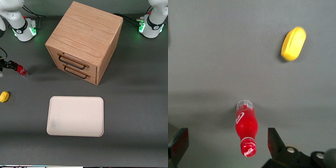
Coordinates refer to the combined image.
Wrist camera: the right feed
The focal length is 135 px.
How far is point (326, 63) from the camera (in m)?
0.369
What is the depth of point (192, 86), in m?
0.387
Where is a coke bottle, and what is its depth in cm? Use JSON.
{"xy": [246, 130], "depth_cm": 26.7}
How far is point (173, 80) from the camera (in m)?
0.383
